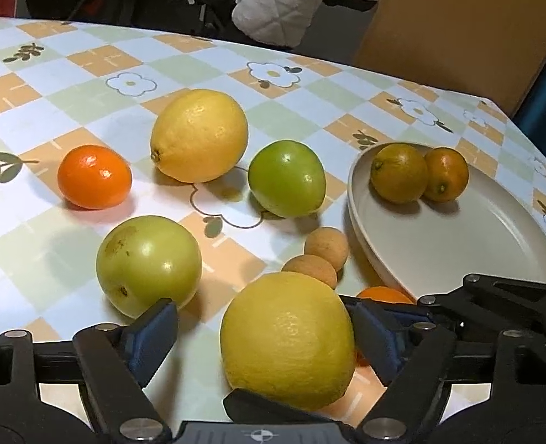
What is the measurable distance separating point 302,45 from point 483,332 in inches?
45.20

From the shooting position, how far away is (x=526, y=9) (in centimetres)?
52.9

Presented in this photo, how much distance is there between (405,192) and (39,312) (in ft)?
0.791

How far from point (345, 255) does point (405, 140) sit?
0.215 m

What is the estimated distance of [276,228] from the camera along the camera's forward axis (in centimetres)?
25.4

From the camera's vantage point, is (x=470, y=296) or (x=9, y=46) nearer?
(x=470, y=296)

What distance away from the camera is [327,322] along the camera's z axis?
0.147m

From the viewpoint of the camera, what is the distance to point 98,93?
0.300 metres

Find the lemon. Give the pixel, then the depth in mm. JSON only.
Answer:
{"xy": [288, 340], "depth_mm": 140}

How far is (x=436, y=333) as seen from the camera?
103 mm

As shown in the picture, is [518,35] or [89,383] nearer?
[89,383]

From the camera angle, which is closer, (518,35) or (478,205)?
(478,205)

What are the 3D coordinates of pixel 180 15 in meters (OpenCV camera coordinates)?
(-0.246, -0.551, 0.993)

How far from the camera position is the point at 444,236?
294 mm

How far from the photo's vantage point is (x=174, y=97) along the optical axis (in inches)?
12.88

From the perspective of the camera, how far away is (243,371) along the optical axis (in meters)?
0.143

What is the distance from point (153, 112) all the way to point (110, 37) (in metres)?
0.154

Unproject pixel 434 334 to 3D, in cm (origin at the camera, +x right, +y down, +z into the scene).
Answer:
(4.3, 3.0, 10.2)
